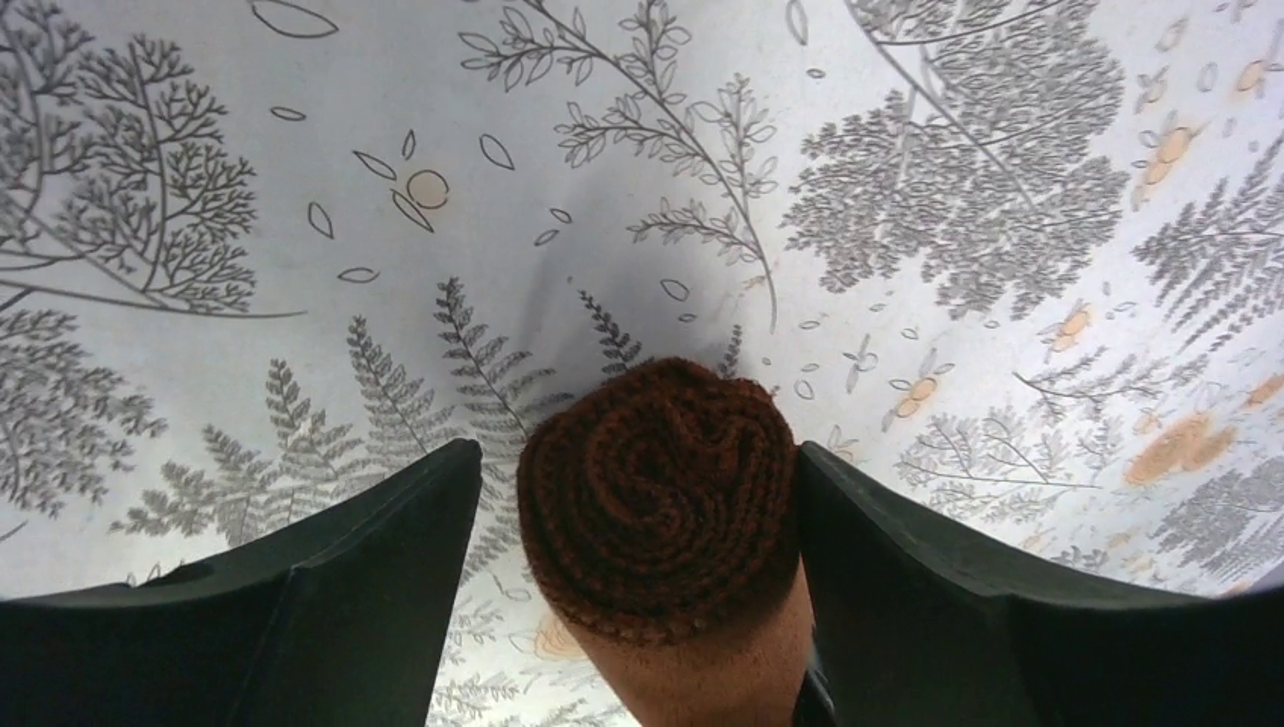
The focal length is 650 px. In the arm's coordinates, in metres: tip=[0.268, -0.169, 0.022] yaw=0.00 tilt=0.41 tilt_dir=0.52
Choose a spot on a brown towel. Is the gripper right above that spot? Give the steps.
Brown towel: pixel (657, 465)
Where the gripper would land: (633, 455)
Gap right in the image ≈ 0.003 m
Gap up in the image ≈ 0.004 m
Image right, in the arm's axes = (cos(yaw), sin(yaw)) = (cos(0.00), sin(0.00)) = (1.000, 0.000)
Image up, in the arm's axes = (-sin(yaw), cos(yaw)) = (0.000, 1.000)
Move = gap right · image right + gap up · image up = 0.003 · (1.000, 0.000) + 0.004 · (0.000, 1.000) = (0.003, 0.004) m
Target = tip + move = (0.268, -0.169) + (0.003, 0.004) = (0.271, -0.165) m
Distance to move = √(0.003² + 0.004²) = 0.005 m
Lined up (within 0.02 m)? 0.005 < 0.02, so yes
